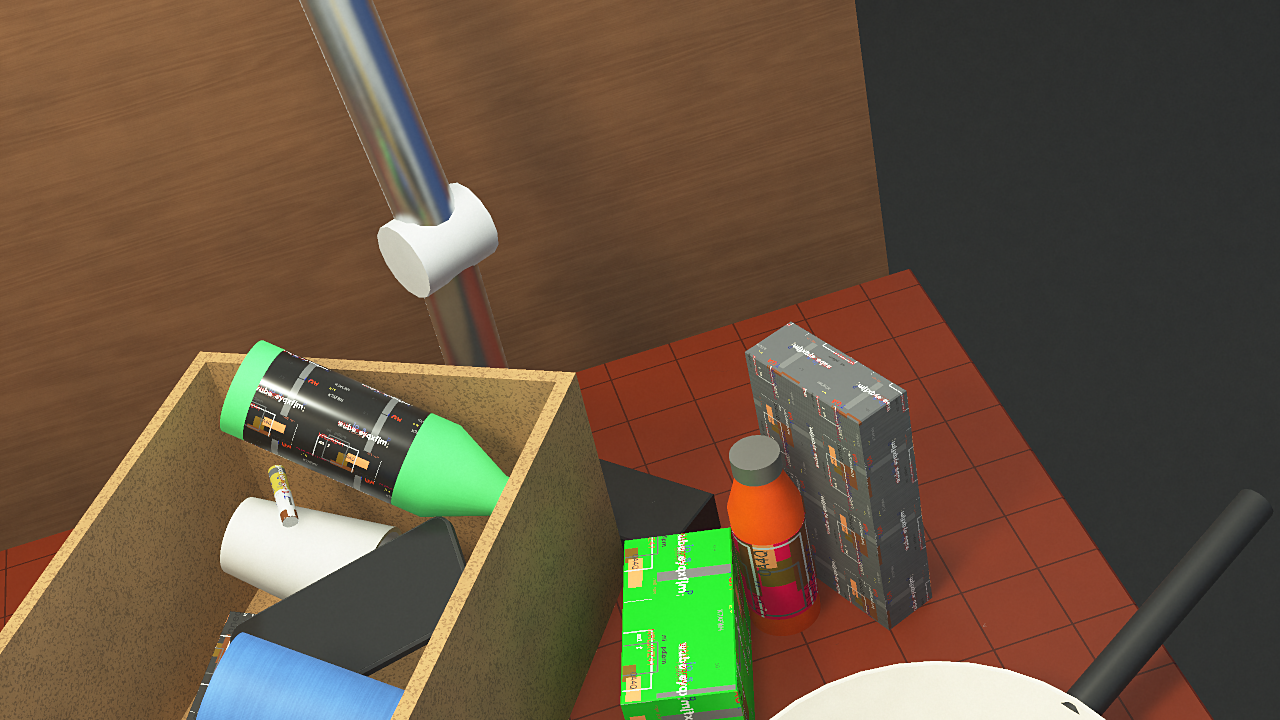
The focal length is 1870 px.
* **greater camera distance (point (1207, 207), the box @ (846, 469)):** point (1207, 207)
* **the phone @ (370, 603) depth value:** 1098 millimeters
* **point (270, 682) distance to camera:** 975 millimeters
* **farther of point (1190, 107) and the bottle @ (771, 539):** point (1190, 107)
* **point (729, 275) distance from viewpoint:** 1494 millimeters
